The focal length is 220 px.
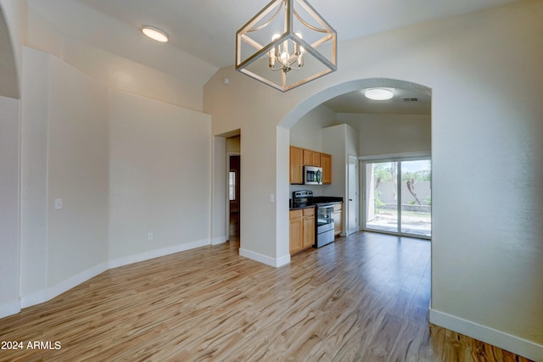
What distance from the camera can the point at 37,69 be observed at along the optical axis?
252cm

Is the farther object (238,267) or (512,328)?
(238,267)

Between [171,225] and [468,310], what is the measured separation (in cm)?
429

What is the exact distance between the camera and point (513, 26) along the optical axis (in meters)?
1.87

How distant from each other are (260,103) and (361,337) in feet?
11.2

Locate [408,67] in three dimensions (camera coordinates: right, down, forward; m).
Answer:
(1.44, -1.19, 2.34)

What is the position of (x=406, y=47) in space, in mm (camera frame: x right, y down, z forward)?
(1430, -1408, 2359)

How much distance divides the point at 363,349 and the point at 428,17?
10.3 feet

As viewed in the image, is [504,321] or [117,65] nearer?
[504,321]

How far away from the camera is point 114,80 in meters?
3.83

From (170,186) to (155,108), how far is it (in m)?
1.45

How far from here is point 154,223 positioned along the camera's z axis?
3.99 meters

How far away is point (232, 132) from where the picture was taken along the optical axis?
450 cm

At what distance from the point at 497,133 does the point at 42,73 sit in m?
4.68

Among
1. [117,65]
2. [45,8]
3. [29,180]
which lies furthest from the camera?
[117,65]

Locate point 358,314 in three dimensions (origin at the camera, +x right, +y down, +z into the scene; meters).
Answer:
(0.91, 1.40, 2.34)

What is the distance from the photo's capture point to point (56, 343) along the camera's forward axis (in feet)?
6.26

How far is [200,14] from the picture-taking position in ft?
9.27

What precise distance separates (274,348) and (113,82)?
4.56m

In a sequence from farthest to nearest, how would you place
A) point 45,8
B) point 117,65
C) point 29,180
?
point 117,65, point 45,8, point 29,180

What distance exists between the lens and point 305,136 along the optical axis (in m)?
5.43

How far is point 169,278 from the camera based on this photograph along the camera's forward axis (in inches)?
125

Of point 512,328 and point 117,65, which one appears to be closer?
point 512,328
